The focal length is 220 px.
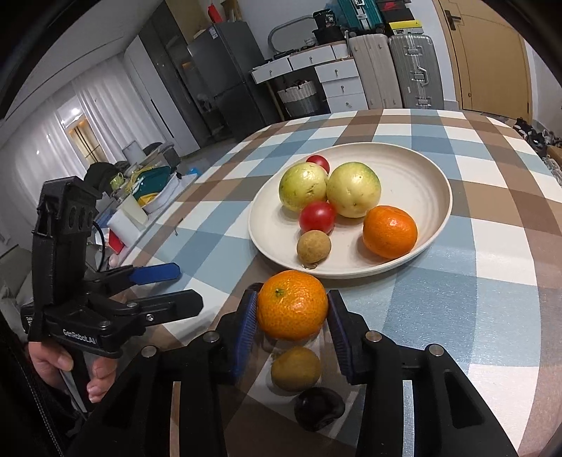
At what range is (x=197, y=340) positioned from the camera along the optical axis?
73mm

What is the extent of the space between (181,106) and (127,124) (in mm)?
1010

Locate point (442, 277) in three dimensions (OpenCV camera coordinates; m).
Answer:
(0.109, 0.024, 0.128)

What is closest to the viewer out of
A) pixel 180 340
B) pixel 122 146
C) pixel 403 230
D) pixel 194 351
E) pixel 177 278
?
pixel 194 351

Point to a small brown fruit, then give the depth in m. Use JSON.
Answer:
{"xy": [313, 247], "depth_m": 0.159}

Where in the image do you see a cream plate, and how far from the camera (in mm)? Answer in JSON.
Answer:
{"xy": [422, 176], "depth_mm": 187}

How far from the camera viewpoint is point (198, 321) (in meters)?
0.18

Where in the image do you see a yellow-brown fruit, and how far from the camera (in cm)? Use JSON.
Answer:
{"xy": [296, 369], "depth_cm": 10.3}

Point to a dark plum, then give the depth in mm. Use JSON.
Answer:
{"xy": [318, 408], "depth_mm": 86}

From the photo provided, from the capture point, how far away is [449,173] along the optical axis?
194 millimetres

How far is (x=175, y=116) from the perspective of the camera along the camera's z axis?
7.910 feet

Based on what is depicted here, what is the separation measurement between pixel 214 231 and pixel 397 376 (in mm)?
260

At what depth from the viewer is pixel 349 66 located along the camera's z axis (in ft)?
3.92

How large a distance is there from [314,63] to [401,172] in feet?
5.72

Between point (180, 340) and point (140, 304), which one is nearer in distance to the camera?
point (140, 304)

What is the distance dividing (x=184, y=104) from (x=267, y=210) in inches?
119.85

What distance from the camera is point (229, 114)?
78.63 inches

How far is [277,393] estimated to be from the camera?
0.12m

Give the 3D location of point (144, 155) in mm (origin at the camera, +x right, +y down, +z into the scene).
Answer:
(-1089, -655, 1234)

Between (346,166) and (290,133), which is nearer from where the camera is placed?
(346,166)

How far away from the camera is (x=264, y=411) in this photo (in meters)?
0.11
